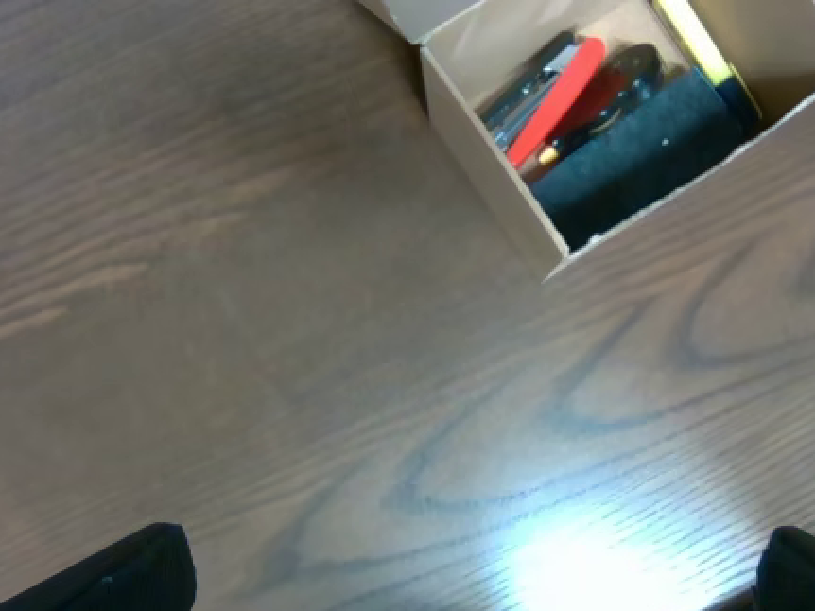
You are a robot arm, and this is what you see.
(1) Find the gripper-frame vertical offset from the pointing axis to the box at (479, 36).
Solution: Up by 2.9 in
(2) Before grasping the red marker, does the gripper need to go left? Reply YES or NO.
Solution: NO
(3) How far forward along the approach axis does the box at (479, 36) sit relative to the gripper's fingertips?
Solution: Approx. 12.5 in
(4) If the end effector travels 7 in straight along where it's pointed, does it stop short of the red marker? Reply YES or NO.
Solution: YES
